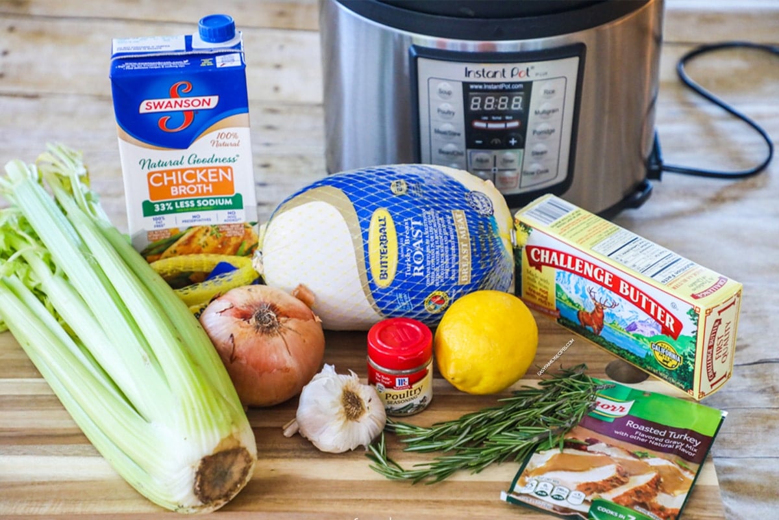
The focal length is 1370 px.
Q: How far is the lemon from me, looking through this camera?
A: about 89 centimetres
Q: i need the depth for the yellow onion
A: about 90 centimetres
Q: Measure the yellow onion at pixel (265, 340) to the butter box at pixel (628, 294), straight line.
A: about 24 centimetres
